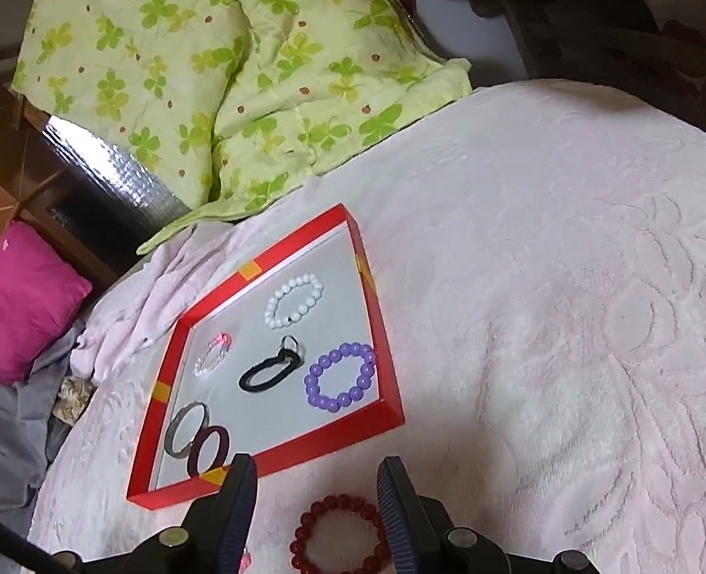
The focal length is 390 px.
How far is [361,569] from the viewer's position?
0.160 metres

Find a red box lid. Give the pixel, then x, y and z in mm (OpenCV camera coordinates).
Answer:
[337,435], at (-9, 89, 219)

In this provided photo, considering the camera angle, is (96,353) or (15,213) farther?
(15,213)

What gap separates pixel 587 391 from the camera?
17.3 centimetres

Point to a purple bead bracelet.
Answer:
[341, 376]

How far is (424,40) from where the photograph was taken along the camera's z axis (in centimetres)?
80.4

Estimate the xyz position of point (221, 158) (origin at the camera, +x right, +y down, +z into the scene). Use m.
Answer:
(-0.312, -0.329, 0.880)

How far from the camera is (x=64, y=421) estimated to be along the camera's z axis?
0.620 m

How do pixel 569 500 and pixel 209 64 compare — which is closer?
pixel 569 500

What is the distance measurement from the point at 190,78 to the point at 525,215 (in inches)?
31.83

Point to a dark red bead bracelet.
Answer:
(339, 542)

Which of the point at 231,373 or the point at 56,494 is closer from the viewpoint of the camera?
the point at 231,373

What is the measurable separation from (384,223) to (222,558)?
1.199 ft

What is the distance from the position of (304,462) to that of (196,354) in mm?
251

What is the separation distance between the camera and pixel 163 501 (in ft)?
0.865

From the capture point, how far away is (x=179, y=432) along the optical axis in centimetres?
33.5

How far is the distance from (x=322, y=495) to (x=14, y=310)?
3.183 feet

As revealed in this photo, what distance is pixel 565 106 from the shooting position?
0.402 m

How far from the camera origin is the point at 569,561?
0.060m

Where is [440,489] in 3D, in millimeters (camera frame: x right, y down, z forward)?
(48, 102, 176)
